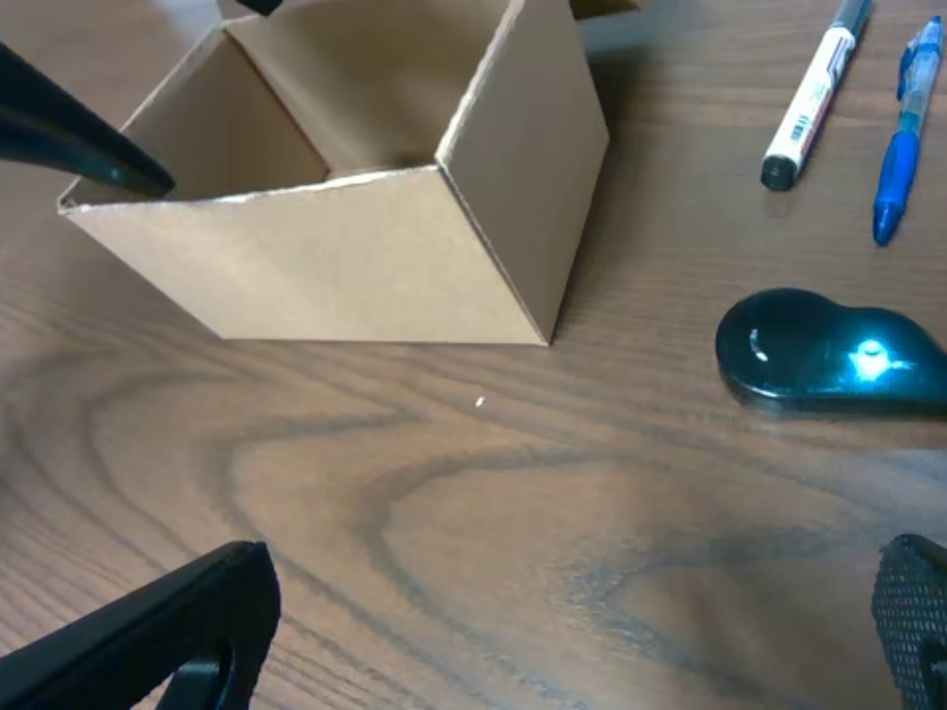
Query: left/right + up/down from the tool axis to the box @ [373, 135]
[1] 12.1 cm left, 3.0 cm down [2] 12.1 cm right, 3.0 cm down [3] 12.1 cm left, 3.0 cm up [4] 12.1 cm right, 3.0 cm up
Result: 3
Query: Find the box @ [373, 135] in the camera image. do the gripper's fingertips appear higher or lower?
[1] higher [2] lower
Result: 2
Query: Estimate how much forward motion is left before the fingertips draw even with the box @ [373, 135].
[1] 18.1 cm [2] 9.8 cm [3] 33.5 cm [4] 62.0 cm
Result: 3
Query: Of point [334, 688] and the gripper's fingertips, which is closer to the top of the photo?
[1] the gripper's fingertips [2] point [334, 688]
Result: 1
